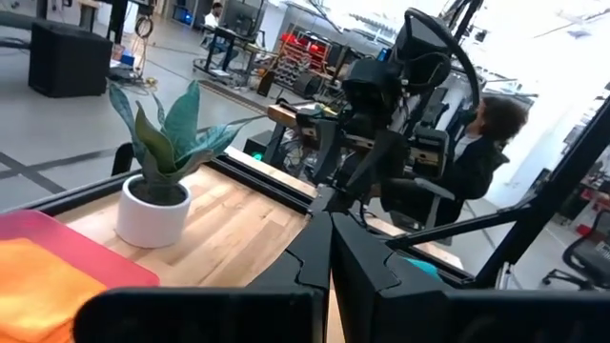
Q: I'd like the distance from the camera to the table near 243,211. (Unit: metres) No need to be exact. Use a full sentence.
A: The table near 243,211 lies at roughly 0.6 meters from the camera.
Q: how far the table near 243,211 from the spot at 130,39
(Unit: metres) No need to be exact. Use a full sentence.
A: The distance separating the table near 243,211 and the spot at 130,39 is roughly 4.3 meters.
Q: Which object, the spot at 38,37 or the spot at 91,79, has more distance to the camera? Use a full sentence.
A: Between the spot at 91,79 and the spot at 38,37, the one that lies farther from the camera is the spot at 91,79.
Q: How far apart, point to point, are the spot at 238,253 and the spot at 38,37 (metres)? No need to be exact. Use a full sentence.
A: The spot at 238,253 and the spot at 38,37 sit about 3.2 meters from each other.
